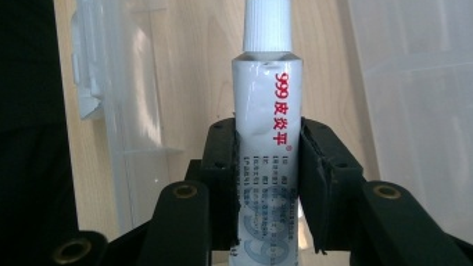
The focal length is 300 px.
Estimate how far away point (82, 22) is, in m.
0.150
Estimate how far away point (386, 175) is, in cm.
25.0
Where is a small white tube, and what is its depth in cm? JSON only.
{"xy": [267, 67], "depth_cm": 8.7}
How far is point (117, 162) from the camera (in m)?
0.158
